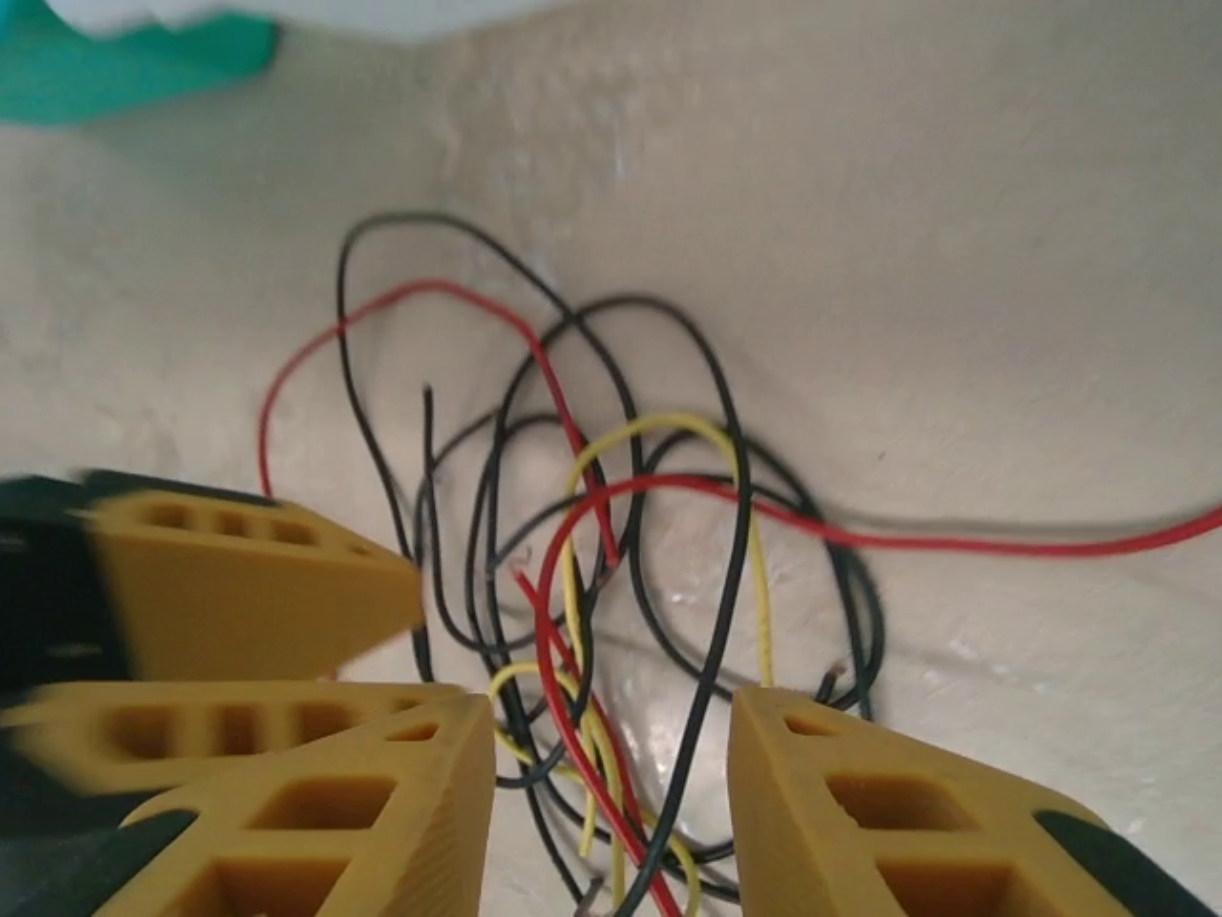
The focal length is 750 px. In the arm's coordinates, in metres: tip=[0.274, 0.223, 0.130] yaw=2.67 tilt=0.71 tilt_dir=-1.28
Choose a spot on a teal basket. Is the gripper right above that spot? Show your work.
Teal basket: at (62, 77)
Going straight down, the gripper lands at: (848, 596)
Offset right in the picture ~ -0.285 m
Offset up in the picture ~ 0.186 m
Picture right, in the arm's axes = (cos(yaw), sin(yaw)) = (cos(2.67), sin(2.67)) = (-0.891, 0.454)
Picture up, in the arm's axes = (-sin(yaw), cos(yaw)) = (-0.454, -0.891)
Move = offset right * picture right + offset up * picture up = -0.285 * (-0.891, 0.454) + 0.186 * (-0.454, -0.891) = (0.169, -0.295) m
New position = tip + move = (0.274, 0.223) + (0.169, -0.295) = (0.443, -0.072) m
Distance to move = sqrt(0.169**2 + (-0.295)**2) = 0.340 m
Lined up (within 0.02 m)? 0.340 >= 0.02, so no
